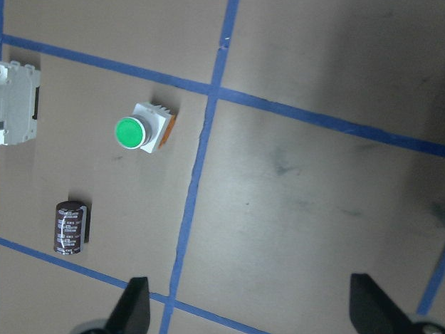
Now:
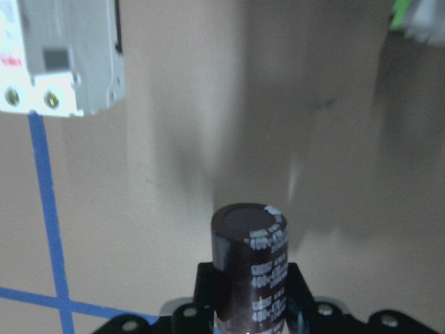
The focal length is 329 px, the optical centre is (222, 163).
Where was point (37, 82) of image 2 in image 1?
out of view
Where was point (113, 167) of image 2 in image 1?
[26, 168]
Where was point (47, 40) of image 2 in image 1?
out of view
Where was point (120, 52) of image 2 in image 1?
[35, 119]
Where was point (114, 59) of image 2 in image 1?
[31, 122]
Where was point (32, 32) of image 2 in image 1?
out of view
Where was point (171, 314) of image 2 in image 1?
on the gripper
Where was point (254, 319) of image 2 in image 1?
[56, 239]
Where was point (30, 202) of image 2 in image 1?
out of view
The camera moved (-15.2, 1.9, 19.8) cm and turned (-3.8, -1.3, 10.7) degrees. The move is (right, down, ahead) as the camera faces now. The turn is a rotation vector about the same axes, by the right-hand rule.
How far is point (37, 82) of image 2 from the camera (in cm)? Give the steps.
Match in image 1: out of view, so can't triangulate
Depth by eye ~ 12.3 cm
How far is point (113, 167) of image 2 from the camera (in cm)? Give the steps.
Match in image 1: (26, 168)
Lens distortion: small
Corrected for the turn = (26, 168) rotated by (3.8, 1.3, -10.7) degrees = (39, 181)
Parallax in x = 39 - 113 = -74 px
Pixels from centre = 39 - 222 = -183 px
Depth = (focal length * move right - pixels from centre * move ahead) / parallax = (329 * (-15.2) - (-183) * 19.8) / (-74) = (-5000.8 - (-3623.4)) / (-74) = -1377.4 / (-74) = 18.6 cm
